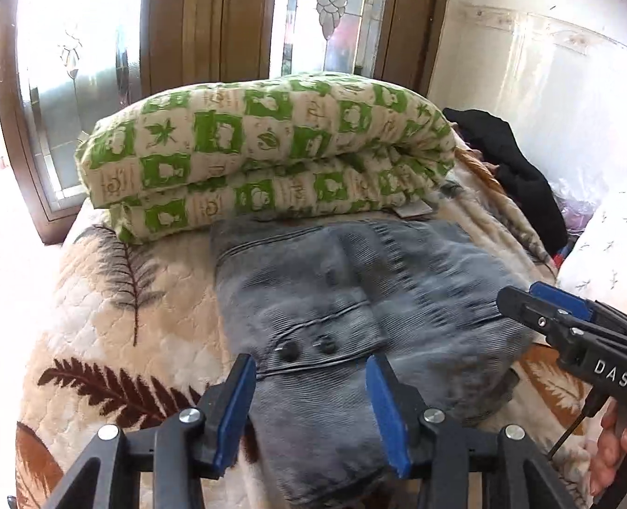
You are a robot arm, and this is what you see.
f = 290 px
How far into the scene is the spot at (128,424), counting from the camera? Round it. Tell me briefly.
15 centimeters from the camera.
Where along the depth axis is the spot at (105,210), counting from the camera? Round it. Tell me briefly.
Depth: 34 centimeters.
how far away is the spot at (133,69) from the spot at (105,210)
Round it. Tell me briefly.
Best guess: 66 centimeters.
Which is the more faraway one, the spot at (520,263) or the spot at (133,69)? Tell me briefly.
My answer is the spot at (133,69).
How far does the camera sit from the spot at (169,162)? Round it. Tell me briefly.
It's about 21 centimeters away.
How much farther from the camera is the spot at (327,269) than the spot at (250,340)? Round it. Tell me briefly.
The spot at (327,269) is 4 centimeters farther back.
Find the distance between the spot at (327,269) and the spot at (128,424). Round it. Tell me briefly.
roughly 19 centimeters
